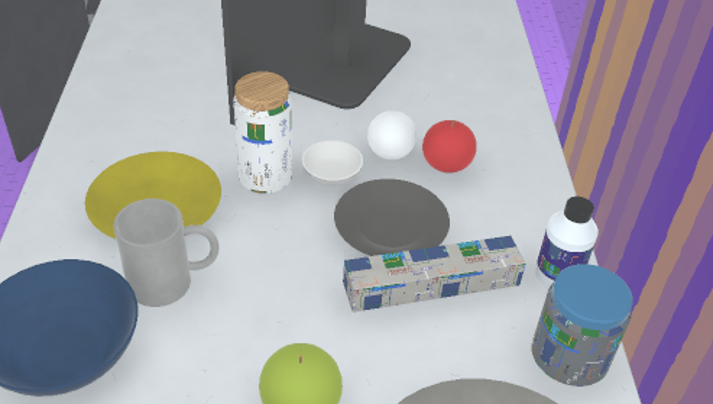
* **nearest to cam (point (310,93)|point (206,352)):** point (206,352)
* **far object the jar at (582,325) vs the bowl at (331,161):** the bowl
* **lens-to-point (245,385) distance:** 85.4cm
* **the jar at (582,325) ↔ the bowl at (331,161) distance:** 43.4cm
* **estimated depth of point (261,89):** 98.2cm
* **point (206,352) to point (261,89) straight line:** 31.9cm
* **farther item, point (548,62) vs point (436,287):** point (548,62)
